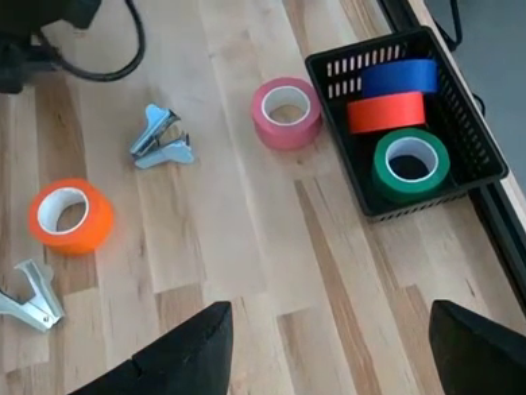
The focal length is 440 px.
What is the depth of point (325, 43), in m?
0.440
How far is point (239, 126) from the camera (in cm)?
40.9
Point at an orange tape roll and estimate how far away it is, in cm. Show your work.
Pixel: (68, 193)
Opposite edges: (42, 190), (98, 245)
Size in pixels = sqrt((98 - 42)**2 + (245 - 190)**2) = 78 px
True size ~ 6.5 cm
Distance = focal length * true size / size in pixels = 440 * 6.5 / 78 = 36.7 cm
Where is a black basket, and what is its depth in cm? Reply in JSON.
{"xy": [335, 66], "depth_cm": 37.7}
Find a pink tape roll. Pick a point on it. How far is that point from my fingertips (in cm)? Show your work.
Where the fingertips would meet: pixel (337, 317), depth ~ 10.9 cm
Pink tape roll: pixel (286, 92), depth ~ 39.5 cm
Ahead = object depth - fingertip depth = 39.5 - 10.9 = 28.6 cm
Right of the fingertips ~ -1.9 cm
Down from the fingertips ~ -15.5 cm
Total distance = sqrt(ahead**2 + right**2 + down**2) = sqrt(28.6**2 + (-1.9)**2 + (-15.5)**2) = 32.6 cm
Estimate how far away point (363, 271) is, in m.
0.352
